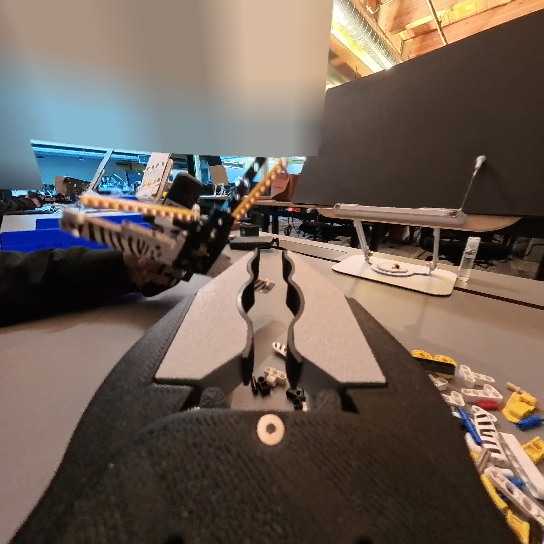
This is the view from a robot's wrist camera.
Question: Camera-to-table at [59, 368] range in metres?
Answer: 0.234 m

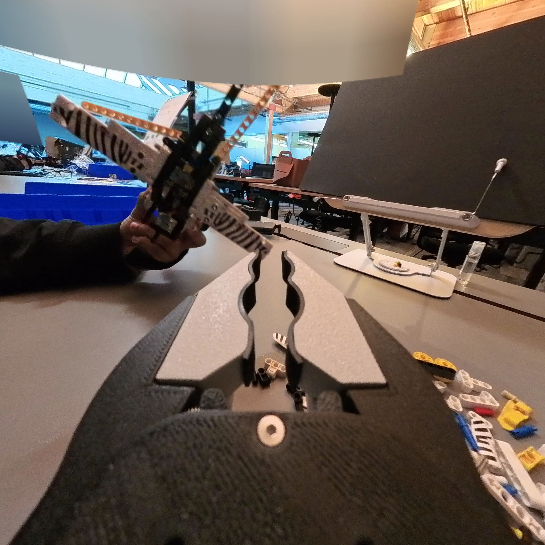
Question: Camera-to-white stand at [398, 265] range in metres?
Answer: 0.492 m

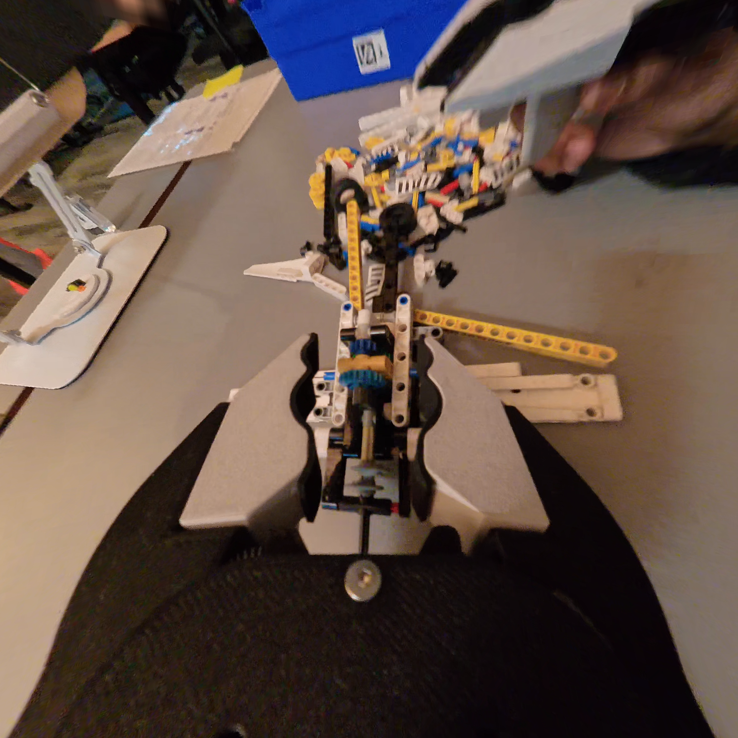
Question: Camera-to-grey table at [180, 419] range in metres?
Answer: 0.243 m

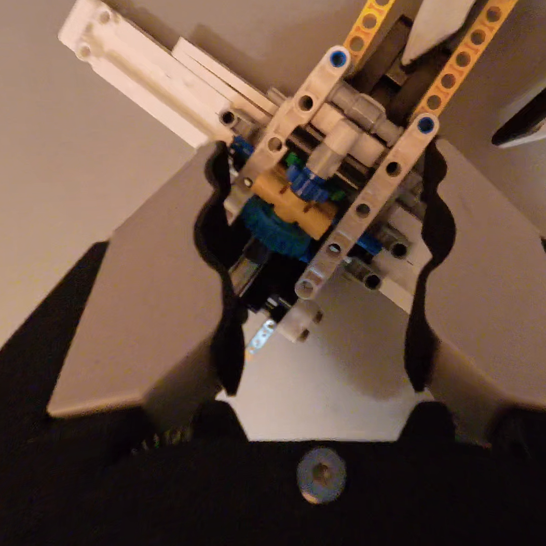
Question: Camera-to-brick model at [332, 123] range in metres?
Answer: 0.120 m

